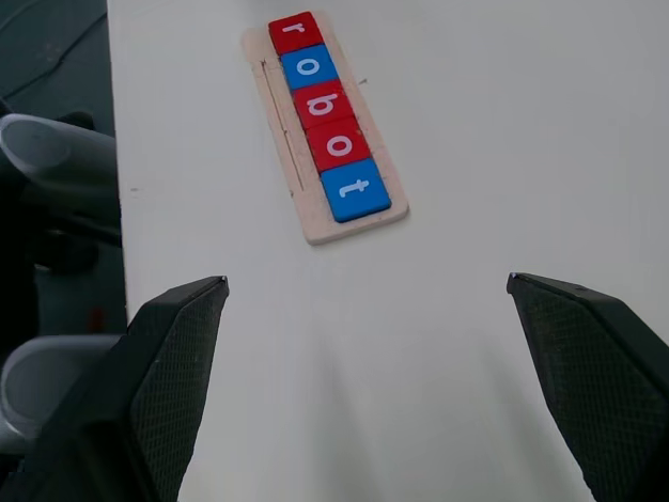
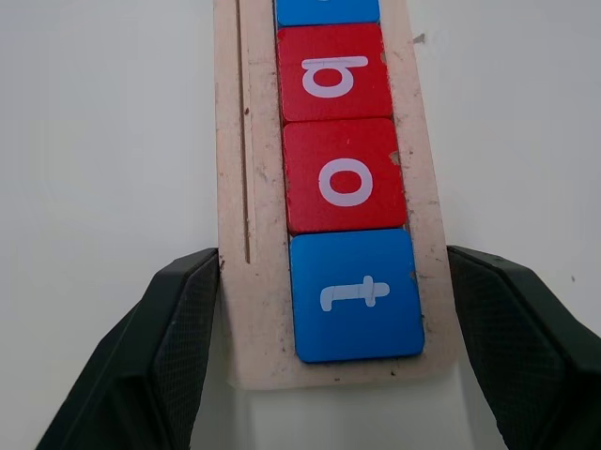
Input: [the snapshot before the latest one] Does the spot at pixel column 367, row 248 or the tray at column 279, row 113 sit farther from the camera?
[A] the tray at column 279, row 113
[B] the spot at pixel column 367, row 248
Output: [A] the tray at column 279, row 113
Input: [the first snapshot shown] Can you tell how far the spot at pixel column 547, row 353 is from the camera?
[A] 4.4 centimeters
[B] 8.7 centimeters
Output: [B] 8.7 centimeters
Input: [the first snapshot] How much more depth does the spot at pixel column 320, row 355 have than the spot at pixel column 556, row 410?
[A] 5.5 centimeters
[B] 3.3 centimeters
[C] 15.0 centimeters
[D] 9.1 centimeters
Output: [C] 15.0 centimeters
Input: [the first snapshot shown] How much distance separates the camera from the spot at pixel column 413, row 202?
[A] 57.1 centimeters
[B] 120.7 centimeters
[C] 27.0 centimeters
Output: [C] 27.0 centimeters
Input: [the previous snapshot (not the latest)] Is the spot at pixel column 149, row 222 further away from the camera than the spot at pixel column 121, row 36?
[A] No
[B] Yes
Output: [A] No
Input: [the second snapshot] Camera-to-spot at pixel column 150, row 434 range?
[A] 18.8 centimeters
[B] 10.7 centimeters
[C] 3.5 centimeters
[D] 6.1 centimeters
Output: [D] 6.1 centimeters
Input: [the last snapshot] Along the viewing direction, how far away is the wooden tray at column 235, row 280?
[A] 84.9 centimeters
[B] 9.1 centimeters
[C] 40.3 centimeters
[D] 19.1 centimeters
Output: [B] 9.1 centimeters
